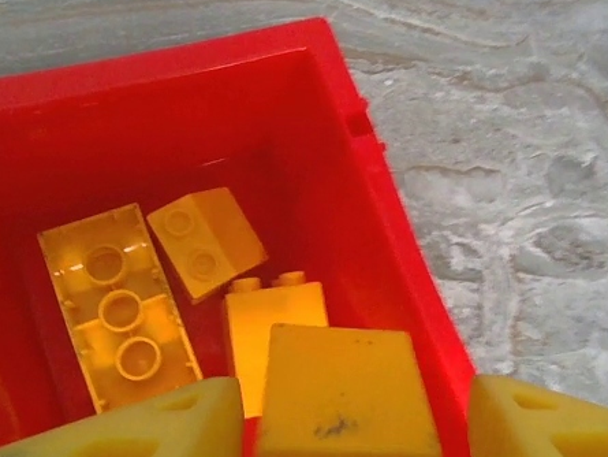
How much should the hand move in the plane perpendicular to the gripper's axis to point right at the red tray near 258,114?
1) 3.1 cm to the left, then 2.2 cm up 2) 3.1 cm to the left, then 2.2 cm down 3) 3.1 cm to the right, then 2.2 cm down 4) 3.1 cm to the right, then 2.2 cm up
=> 1) 3.1 cm to the left, then 2.2 cm up
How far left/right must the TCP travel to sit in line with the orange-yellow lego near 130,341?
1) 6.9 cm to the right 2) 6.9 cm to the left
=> 2) 6.9 cm to the left
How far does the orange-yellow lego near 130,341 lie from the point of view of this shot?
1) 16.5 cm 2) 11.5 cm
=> 1) 16.5 cm
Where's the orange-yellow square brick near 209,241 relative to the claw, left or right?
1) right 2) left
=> 2) left
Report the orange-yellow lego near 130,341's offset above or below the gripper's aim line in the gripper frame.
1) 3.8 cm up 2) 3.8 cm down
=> 2) 3.8 cm down
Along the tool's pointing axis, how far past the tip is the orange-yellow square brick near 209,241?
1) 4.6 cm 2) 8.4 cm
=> 2) 8.4 cm
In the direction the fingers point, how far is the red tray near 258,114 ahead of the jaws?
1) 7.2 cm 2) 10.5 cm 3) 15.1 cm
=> 2) 10.5 cm
